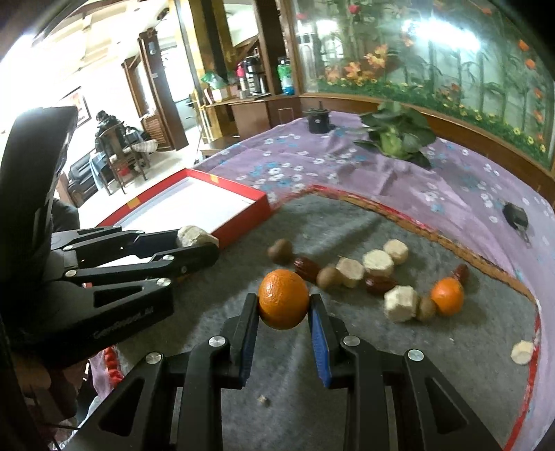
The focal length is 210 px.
Q: distance camera point x=279, y=147
A: 45.3 cm
Q: Quick one: depth of the grey mat near x=370, y=334? If it isn't there, say NOT_FOUND.
A: 15.5 cm
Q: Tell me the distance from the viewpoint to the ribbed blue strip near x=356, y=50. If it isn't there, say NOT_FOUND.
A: NOT_FOUND
Q: Point x=156, y=118 — depth?
A: 287.7 cm
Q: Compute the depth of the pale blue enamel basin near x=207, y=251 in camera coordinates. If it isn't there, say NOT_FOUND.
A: NOT_FOUND
Q: Find an orange. Give the pixel, then the depth in cm. If it isn't there, say NOT_FOUND.
A: x=283, y=298, 10.4 cm
